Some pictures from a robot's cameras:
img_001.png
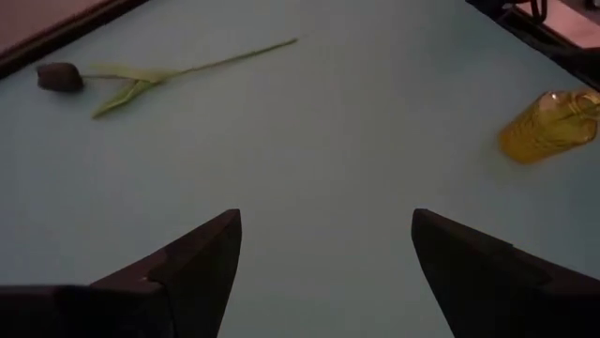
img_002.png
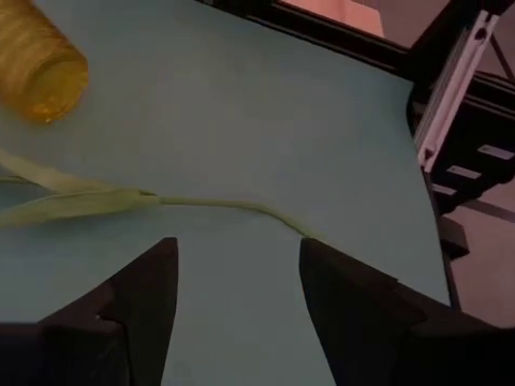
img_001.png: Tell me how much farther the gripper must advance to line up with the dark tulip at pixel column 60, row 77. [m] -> around 0.273 metres
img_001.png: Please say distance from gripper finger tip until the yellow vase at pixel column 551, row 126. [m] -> around 0.374 metres
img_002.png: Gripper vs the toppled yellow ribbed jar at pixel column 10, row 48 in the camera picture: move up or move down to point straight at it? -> up
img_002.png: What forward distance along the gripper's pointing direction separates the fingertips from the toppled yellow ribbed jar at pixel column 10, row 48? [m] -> around 0.141 metres
